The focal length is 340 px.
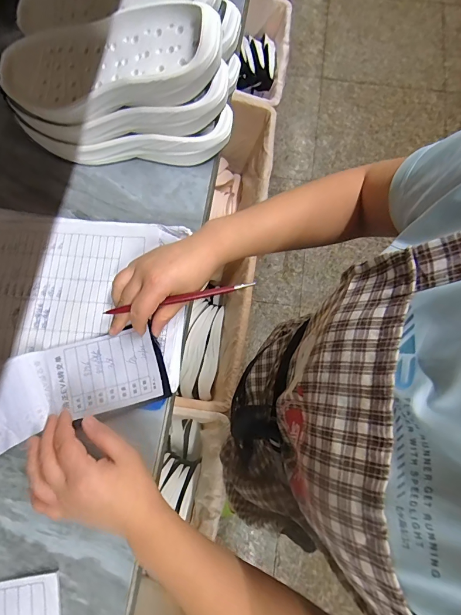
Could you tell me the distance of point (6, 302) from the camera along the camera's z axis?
1.328 ft

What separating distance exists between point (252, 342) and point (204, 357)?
376mm

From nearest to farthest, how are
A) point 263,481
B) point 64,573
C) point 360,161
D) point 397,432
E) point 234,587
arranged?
point 397,432 < point 234,587 < point 64,573 < point 263,481 < point 360,161

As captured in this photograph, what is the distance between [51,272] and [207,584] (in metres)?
0.365

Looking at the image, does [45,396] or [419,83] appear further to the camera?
[419,83]

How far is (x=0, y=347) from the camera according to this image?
1.272ft

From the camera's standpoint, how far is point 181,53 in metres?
0.379

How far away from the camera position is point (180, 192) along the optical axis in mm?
474

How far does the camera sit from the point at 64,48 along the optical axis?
42.7 centimetres

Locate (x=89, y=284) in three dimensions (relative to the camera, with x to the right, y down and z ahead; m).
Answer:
(-0.173, -0.027, 0.414)

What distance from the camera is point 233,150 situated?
4.229ft

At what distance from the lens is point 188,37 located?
377 mm

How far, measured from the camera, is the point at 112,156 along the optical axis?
0.476 metres

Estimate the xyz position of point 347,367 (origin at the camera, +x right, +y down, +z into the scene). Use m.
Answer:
(0.079, 0.041, 0.237)

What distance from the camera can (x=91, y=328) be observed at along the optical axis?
0.399m

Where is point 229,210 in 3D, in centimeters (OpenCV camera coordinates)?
(-0.7, -36.3, 129.5)

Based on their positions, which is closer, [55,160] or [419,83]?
[55,160]

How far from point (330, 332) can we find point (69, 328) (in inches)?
11.79

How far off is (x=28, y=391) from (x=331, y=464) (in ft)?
1.013

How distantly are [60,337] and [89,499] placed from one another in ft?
0.607

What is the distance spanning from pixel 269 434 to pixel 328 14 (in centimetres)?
250.4

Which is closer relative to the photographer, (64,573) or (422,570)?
(422,570)

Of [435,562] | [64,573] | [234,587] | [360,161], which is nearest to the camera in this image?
[435,562]
